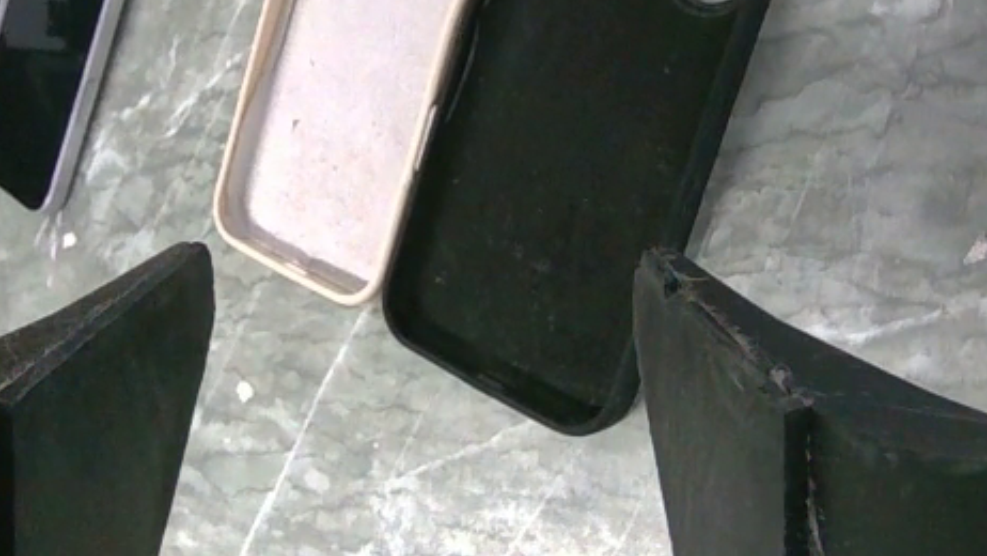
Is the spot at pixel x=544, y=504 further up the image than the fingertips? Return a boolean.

False

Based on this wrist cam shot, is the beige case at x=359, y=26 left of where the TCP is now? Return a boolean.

True

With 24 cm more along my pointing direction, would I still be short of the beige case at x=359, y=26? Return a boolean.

False

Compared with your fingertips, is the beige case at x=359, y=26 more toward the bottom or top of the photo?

Top

